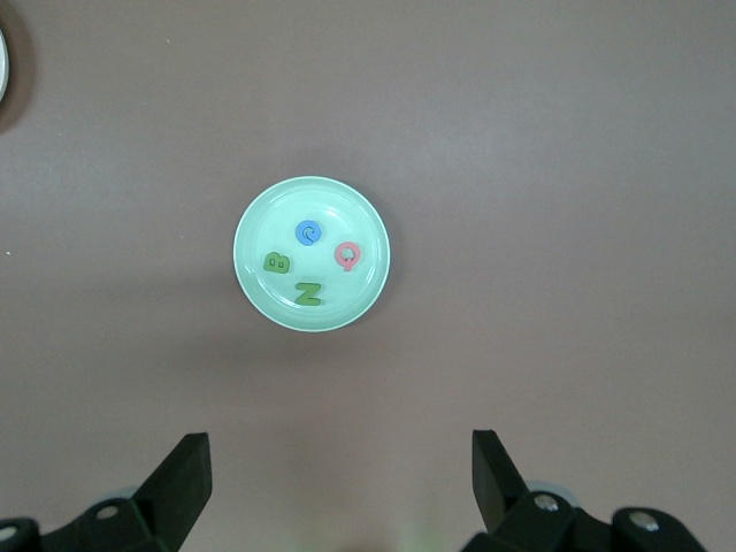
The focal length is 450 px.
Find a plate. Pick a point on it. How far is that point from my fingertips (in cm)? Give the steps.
Where the fingertips would meet: pixel (341, 439), depth ≈ 16.4 cm
Plate: pixel (313, 250), depth ≈ 58.4 cm
Ahead = object depth - fingertip depth = 58.4 - 16.4 = 42.0 cm
Right of the fingertips ≈ -6.4 cm
Down from the fingertips ≈ -9.6 cm
Total distance = sqrt(ahead^2 + right^2 + down^2) = sqrt(42.0^2 + (-6.4)^2 + (-9.6)^2) = 43.6 cm
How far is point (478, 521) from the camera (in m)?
0.65
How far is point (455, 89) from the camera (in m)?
0.55
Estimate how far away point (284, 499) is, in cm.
64.8
